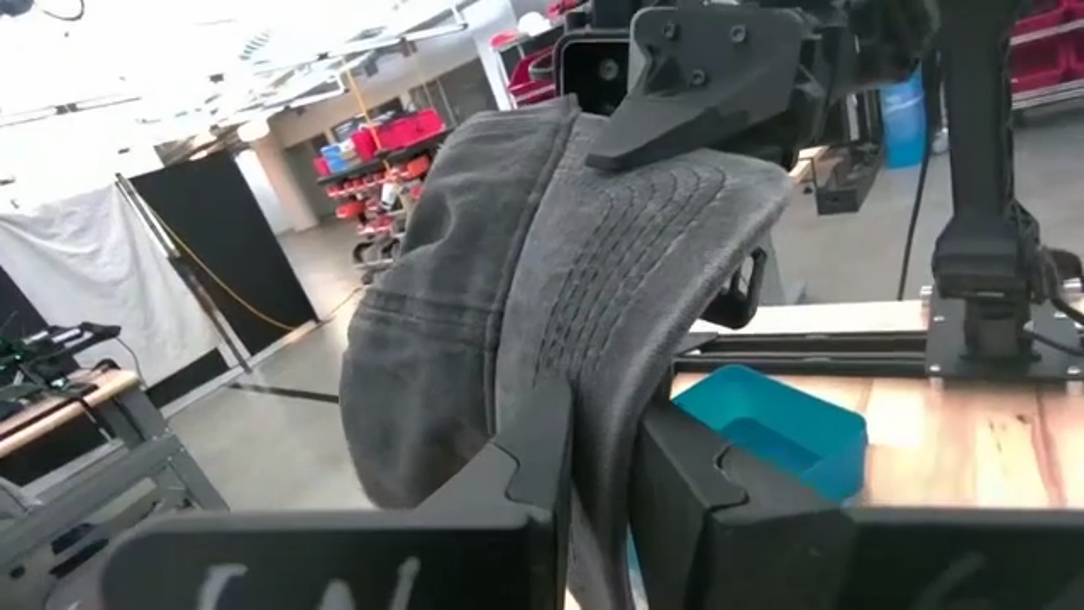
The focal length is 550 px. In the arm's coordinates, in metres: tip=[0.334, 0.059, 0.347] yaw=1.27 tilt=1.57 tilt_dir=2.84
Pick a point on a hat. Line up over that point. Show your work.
Hat: pixel (585, 407)
Where the gripper would land: (596, 405)
Offset right in the image ~ -0.001 m
Offset up in the image ~ -0.012 m
Image right, in the arm's axes = (cos(yaw), sin(yaw)) = (cos(1.27), sin(1.27)) = (0.296, 0.955)
Image up, in the arm's axes = (-sin(yaw), cos(yaw)) = (-0.955, 0.296)
Move = offset right * image right + offset up * image up = -0.001 * (0.296, 0.955) + (-0.012) * (-0.955, 0.296) = (0.011, -0.005) m
New position = tip + move = (0.334, 0.059) + (0.011, -0.005) = (0.345, 0.054) m
Distance to move = sqrt(0.011**2 + (-0.005)**2) = 0.012 m
Already lined up (within 0.02 m)? 0.012 < 0.02, so yes
